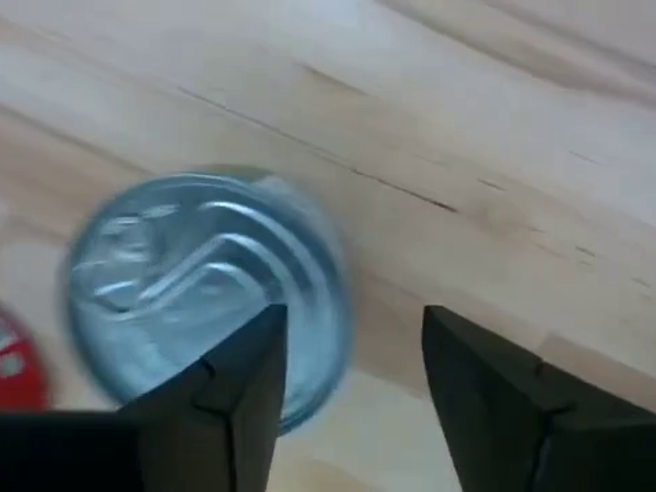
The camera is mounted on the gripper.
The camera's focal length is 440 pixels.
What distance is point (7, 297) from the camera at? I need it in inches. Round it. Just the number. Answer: 6
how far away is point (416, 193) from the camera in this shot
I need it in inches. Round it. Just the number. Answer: 5
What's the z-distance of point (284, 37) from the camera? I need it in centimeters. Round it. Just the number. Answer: 13
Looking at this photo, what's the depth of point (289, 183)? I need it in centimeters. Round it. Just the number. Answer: 14
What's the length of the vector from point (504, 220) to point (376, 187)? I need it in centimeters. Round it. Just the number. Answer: 4
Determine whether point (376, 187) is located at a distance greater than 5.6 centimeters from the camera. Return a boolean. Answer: True
